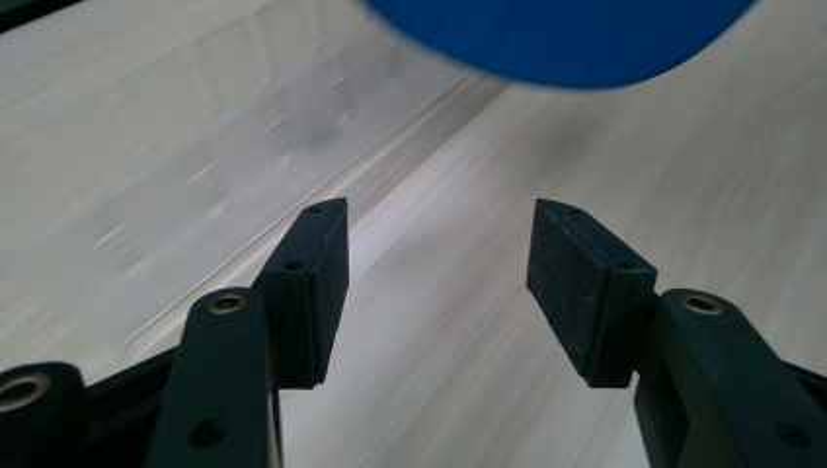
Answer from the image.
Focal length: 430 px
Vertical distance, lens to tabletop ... 17cm.
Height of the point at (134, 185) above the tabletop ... 2cm.
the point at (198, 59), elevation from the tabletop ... 6cm.
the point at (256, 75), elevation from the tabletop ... 4cm.
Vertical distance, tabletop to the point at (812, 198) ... 0cm.
